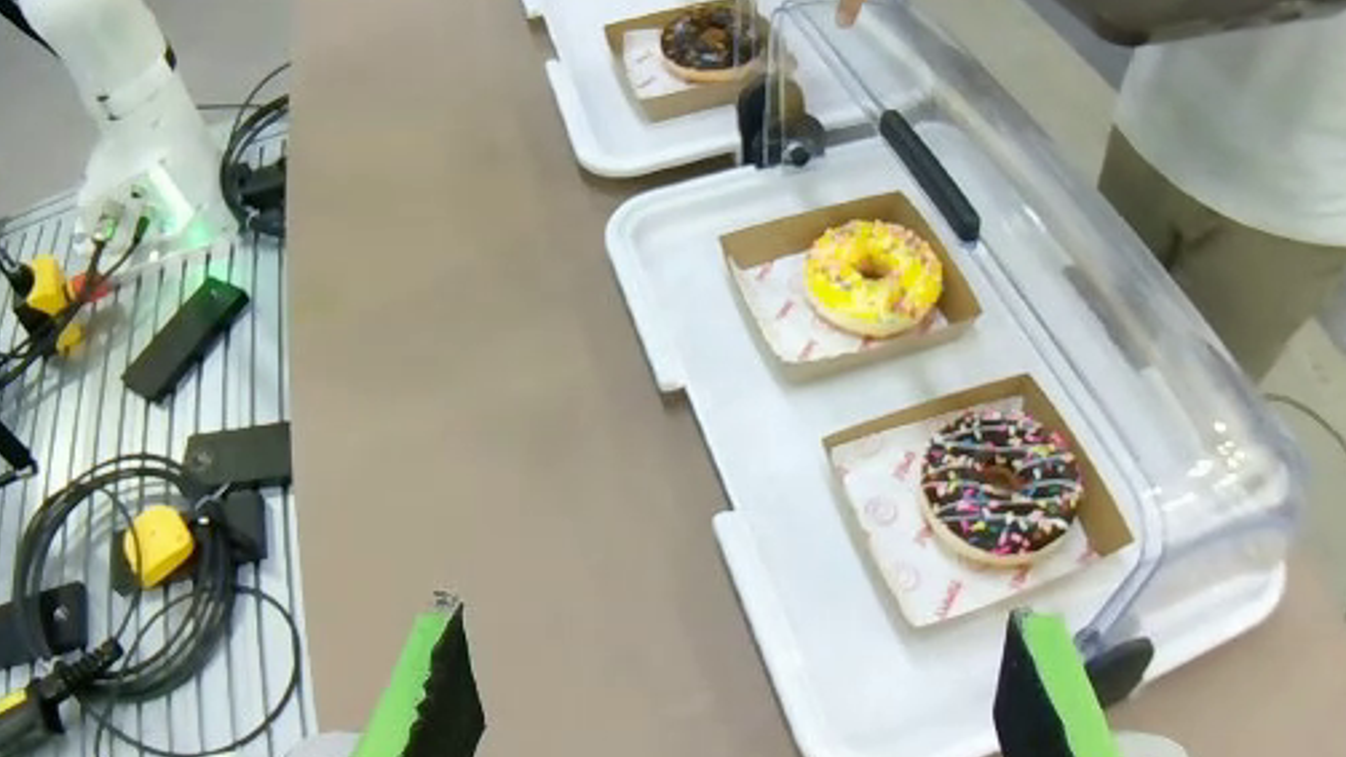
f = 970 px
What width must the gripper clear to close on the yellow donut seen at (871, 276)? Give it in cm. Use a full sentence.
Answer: The physical width of the yellow donut seen at (871, 276) comes out to 9.0 cm.
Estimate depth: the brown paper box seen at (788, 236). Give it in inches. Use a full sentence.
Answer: Seen from the camera, the brown paper box seen at (788, 236) lies at a depth of 27.0 in.
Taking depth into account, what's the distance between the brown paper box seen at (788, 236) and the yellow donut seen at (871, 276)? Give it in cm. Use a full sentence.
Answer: The distance from the brown paper box seen at (788, 236) to the yellow donut seen at (871, 276) is 7.0 cm.
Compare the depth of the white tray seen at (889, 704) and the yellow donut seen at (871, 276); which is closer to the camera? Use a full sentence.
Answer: Comparing the white tray seen at (889, 704) with the yellow donut seen at (871, 276), the nearer to the camera is the white tray.
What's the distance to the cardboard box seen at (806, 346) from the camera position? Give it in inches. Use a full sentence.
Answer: The cardboard box seen at (806, 346) has a depth from the camera of 24.9 in.
